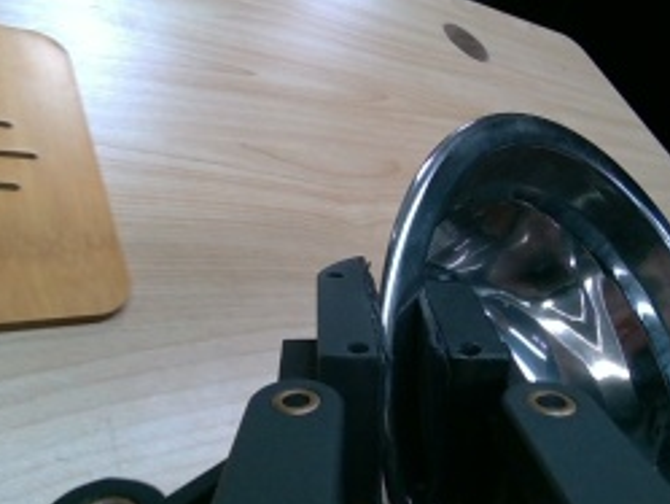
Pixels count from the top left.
Checking: how far is point <291, 225> from my camera right now? Roughly is fine. Answer in a sentence.
The camera is 264 millimeters from point <291, 225>.
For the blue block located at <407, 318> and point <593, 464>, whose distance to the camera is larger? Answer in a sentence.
I don't see the blue block anywhere in the frame.
Does the bowl located at <587, 346> lie beyond 80 millimeters of the camera?
Yes.
